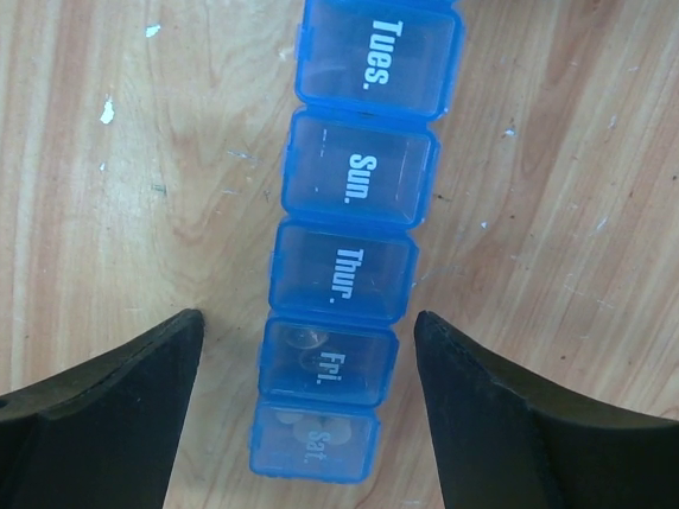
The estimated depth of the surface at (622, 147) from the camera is 148mm.
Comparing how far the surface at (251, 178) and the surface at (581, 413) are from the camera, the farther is the surface at (251, 178).
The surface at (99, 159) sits 134mm from the camera.
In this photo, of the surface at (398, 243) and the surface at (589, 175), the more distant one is the surface at (589, 175).
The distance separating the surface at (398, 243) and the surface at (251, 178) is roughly 49mm.
